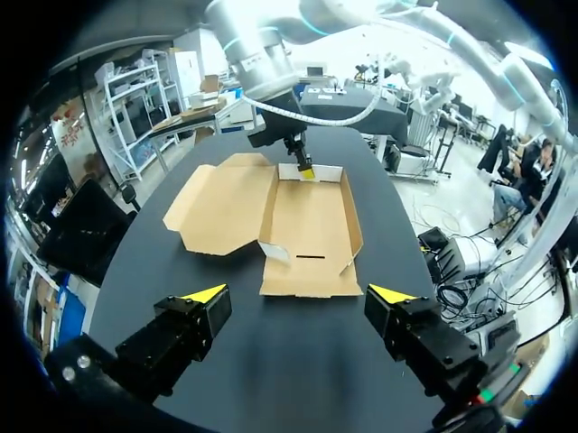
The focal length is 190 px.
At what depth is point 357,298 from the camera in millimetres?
254

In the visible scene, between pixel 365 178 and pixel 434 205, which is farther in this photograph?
pixel 434 205

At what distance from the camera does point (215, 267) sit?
299 mm

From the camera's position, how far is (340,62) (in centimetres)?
297.9

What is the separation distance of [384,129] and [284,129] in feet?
3.56

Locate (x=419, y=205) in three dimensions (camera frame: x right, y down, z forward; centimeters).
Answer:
(108.6, -16.2, 144.3)

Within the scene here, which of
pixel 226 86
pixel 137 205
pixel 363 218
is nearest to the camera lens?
pixel 363 218

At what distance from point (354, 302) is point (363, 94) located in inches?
70.93

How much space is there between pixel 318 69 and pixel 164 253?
4.44 m

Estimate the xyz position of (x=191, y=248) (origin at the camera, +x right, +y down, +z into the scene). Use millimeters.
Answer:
(-157, 38, 250)

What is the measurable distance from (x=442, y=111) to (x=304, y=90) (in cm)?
145.5

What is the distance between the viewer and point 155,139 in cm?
119.1

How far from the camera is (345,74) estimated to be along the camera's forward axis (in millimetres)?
3157

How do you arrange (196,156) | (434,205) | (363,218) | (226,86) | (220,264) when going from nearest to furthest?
(220,264)
(363,218)
(196,156)
(434,205)
(226,86)

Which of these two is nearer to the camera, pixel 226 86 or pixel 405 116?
pixel 405 116

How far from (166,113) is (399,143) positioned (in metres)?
3.41

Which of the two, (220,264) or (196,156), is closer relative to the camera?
(220,264)

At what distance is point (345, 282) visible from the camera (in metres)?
0.27

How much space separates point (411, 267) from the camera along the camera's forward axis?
27.7 centimetres

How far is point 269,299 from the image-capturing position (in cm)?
26.1

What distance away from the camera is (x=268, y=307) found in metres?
0.25

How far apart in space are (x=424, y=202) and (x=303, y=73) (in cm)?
378.1

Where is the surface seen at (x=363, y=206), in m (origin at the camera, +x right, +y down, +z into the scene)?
(0.138, -0.036, 0.382)
